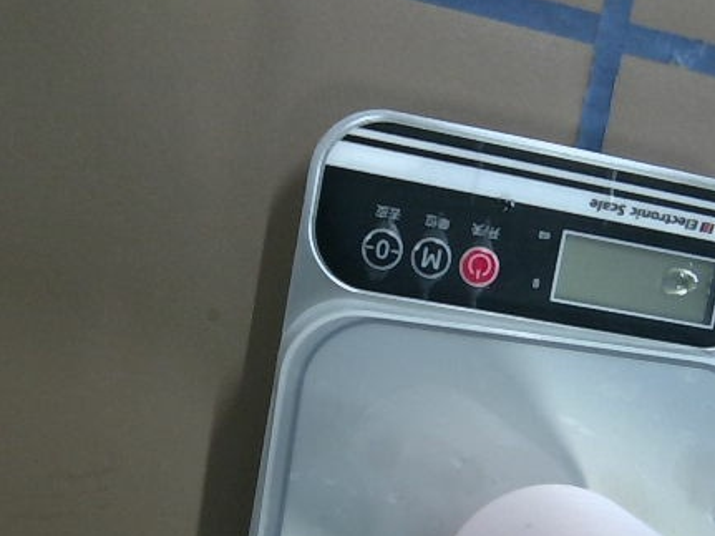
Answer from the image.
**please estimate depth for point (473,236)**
0.224 meters

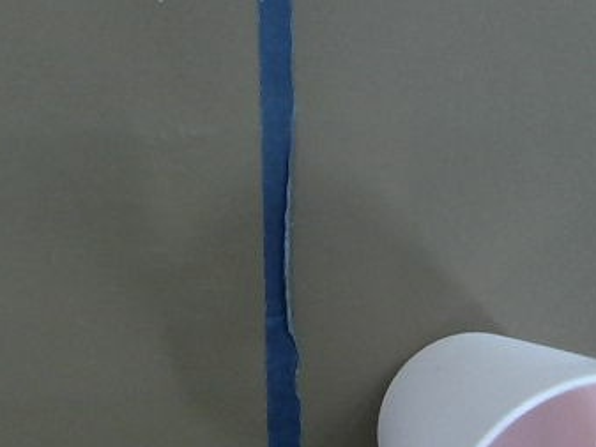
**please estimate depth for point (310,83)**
0.237 meters

